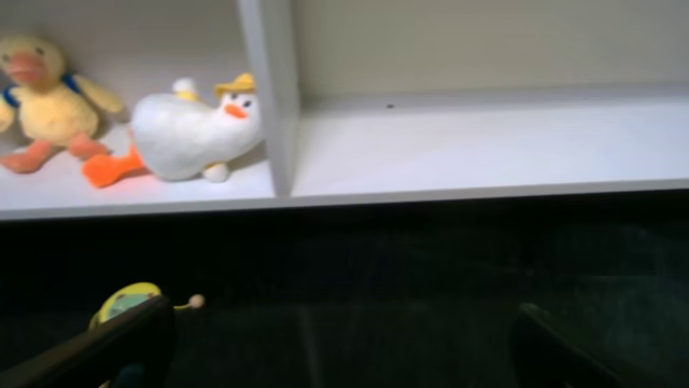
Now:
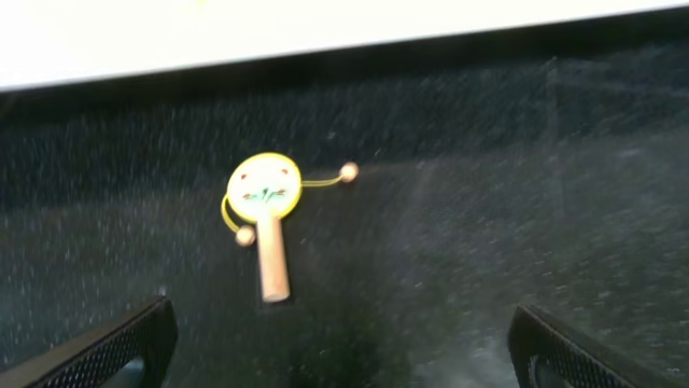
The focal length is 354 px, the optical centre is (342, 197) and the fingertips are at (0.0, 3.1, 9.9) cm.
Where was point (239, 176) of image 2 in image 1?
[117, 295]
